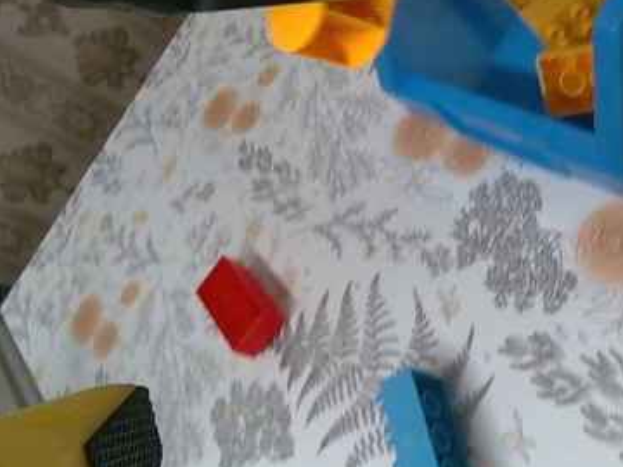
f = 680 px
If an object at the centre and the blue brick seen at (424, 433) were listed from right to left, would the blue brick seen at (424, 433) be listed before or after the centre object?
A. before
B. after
A. before
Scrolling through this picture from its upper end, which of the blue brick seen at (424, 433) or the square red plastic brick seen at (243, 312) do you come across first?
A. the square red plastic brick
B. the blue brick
A. the square red plastic brick
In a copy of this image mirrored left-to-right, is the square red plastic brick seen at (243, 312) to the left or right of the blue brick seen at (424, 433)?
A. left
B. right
B. right
